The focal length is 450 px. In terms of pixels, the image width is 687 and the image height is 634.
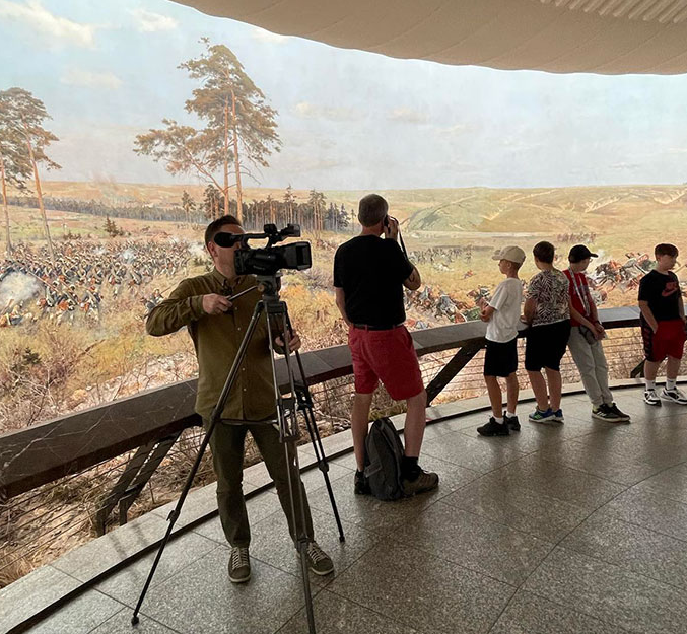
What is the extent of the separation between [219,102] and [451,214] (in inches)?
294

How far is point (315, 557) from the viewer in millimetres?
1679

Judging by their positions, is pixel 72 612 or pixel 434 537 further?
pixel 434 537

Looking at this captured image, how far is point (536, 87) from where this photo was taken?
56.3 feet

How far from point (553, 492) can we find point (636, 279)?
12.1m

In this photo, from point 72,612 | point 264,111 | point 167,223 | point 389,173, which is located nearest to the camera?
point 72,612

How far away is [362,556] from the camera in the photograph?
68.8 inches

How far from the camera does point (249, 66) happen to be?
41.4 feet

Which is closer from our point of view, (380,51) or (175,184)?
(380,51)

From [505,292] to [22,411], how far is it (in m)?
5.66

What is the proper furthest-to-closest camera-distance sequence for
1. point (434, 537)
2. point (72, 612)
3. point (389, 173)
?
point (389, 173), point (434, 537), point (72, 612)

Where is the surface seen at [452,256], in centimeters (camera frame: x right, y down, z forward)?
(301, -169, 1240)

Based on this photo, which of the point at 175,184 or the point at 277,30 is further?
the point at 175,184

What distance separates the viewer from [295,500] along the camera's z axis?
147 cm

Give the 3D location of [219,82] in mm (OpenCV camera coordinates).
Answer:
(-2639, -5017, 9616)

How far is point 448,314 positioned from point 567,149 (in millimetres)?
10006

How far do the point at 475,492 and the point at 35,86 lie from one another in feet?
30.6

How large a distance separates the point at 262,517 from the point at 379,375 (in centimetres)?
82

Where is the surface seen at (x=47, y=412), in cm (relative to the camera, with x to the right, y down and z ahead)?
(-352, 113, 538)

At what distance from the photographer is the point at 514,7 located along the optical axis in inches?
124

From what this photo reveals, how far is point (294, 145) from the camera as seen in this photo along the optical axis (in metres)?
11.9

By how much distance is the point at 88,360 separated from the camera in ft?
21.5

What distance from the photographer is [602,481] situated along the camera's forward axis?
2.26 m
